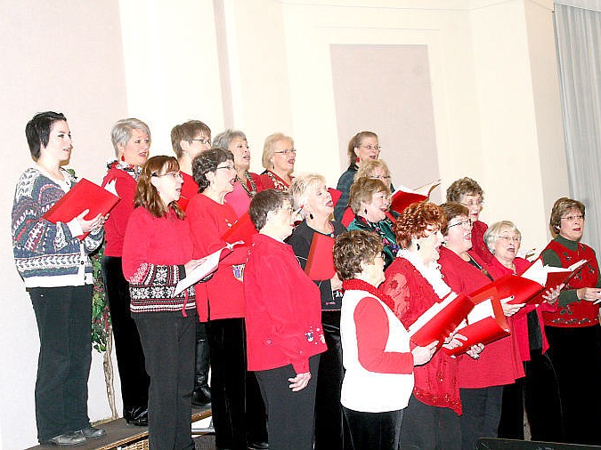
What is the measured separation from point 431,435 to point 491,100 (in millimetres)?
5322

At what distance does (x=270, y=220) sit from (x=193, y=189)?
2.88 ft

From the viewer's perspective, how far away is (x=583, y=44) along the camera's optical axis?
29.4 ft

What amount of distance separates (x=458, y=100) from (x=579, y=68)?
1.89m

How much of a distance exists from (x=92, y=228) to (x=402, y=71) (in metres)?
4.78

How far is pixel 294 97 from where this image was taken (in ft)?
22.5

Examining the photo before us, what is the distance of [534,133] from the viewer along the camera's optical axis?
7.80 metres

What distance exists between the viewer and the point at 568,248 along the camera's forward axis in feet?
15.9

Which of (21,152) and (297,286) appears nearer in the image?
(297,286)

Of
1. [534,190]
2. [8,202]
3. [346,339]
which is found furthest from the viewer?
[534,190]

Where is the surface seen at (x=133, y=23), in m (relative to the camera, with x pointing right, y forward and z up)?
(-1.16, 5.47, 1.40)

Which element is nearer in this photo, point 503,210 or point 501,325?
point 501,325

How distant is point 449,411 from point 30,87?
10.1ft

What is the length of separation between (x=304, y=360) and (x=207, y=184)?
104cm

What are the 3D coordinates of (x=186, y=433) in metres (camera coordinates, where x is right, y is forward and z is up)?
(-0.52, 3.60, -0.96)

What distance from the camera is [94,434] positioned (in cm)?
372

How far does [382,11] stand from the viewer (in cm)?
757

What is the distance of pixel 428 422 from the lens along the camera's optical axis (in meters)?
3.37

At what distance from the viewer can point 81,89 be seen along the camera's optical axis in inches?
201

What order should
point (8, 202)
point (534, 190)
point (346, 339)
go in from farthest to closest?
point (534, 190) → point (8, 202) → point (346, 339)

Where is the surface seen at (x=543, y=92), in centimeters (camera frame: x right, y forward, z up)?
(247, 794, 135)

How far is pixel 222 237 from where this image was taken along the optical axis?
3.58m

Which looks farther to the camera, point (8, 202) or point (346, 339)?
point (8, 202)
